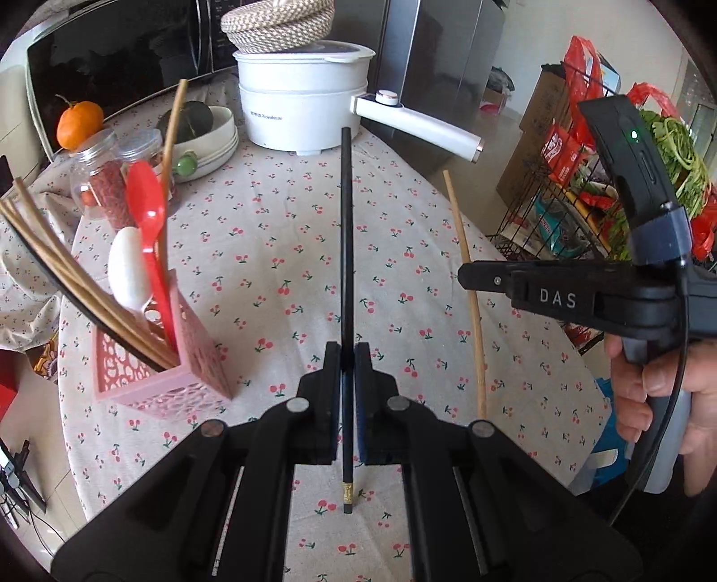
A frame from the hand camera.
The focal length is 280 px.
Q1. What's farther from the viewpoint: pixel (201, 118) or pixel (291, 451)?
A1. pixel (201, 118)

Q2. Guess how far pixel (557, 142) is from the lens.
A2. around 28.2cm

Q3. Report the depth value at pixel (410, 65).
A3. around 42.0cm

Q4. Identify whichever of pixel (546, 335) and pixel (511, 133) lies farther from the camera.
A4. pixel (511, 133)

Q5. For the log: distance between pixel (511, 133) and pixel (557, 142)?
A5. around 194.6cm

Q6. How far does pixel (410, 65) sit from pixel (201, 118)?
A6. around 41.0cm

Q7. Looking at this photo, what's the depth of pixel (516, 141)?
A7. around 155.0cm

